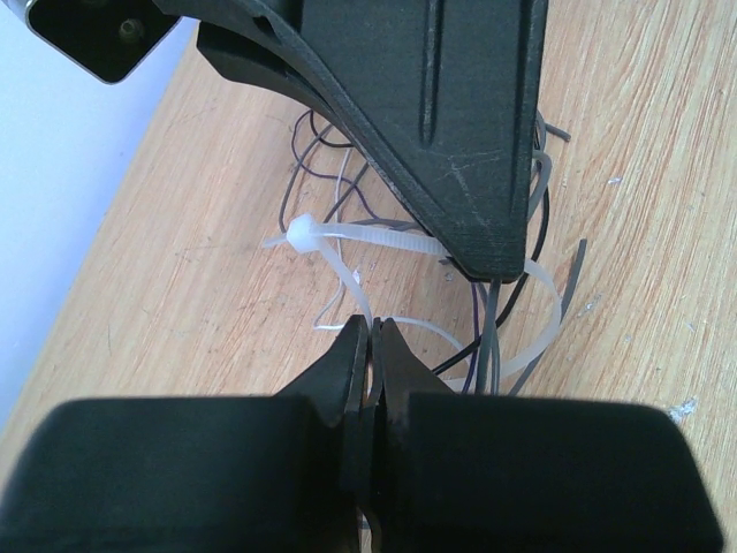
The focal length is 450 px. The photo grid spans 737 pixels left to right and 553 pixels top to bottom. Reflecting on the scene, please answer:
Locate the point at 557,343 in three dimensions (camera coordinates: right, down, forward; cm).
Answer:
(7.9, 2.8, 18.9)

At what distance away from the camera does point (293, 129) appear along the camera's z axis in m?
0.375

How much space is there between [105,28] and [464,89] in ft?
0.424

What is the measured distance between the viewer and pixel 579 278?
0.193 m

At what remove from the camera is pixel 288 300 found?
0.992 ft

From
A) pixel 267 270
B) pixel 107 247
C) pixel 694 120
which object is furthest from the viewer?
pixel 107 247

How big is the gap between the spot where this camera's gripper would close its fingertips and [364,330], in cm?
2.4

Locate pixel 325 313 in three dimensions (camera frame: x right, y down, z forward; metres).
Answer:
(-0.027, 0.022, 0.277)

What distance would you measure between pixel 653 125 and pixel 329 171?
20.0cm

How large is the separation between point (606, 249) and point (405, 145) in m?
0.128

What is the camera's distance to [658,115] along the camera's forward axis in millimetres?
197

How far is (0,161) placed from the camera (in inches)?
20.10

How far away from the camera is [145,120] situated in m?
0.620

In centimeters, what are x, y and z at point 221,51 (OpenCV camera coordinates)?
(-4.6, -7.0, 13.9)

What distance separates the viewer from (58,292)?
1.876ft

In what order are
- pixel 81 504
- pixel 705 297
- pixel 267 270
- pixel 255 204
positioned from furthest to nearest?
pixel 255 204, pixel 267 270, pixel 705 297, pixel 81 504

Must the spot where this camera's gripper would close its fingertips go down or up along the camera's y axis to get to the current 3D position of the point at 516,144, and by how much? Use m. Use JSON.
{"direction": "up", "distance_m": 0.048}

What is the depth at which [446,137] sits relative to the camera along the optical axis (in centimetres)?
10.2

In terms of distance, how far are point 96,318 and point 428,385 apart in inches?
19.40

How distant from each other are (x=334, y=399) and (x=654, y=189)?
0.176 m

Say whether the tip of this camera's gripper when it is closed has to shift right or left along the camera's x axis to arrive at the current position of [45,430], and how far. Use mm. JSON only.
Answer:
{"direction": "left", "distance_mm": 18}

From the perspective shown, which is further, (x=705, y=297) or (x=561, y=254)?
(x=561, y=254)

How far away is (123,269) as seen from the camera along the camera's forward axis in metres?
0.478

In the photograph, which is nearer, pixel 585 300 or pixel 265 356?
pixel 585 300

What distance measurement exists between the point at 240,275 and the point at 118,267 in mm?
227

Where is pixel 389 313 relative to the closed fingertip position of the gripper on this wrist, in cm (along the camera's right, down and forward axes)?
(1.8, 0.2, 9.8)
